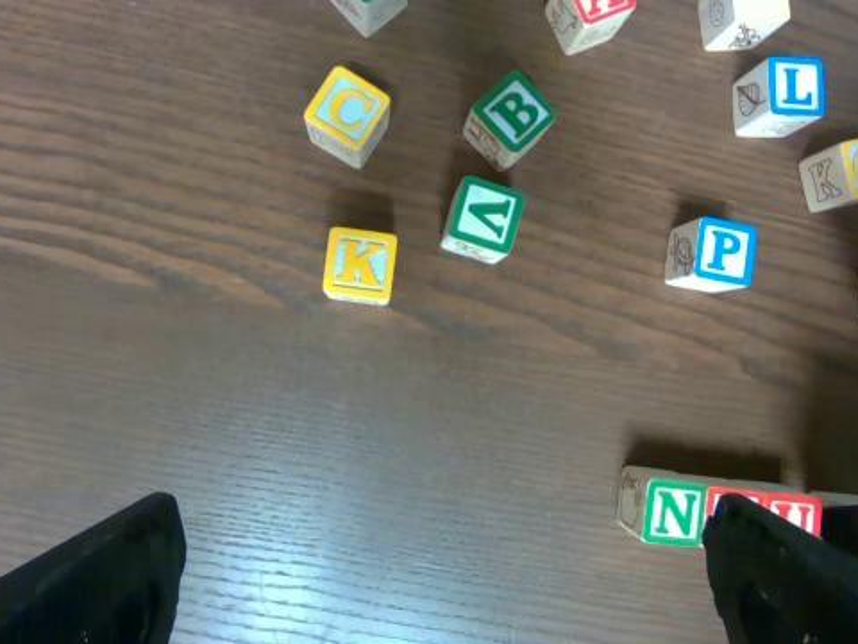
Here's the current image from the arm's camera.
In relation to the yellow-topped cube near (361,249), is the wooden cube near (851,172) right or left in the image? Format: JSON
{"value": "right"}
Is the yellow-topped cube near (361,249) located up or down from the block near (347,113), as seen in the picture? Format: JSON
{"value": "down"}
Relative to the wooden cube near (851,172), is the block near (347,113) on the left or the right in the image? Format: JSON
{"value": "left"}
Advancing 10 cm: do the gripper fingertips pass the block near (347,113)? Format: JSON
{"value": false}
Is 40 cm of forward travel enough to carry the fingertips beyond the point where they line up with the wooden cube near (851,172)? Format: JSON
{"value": true}
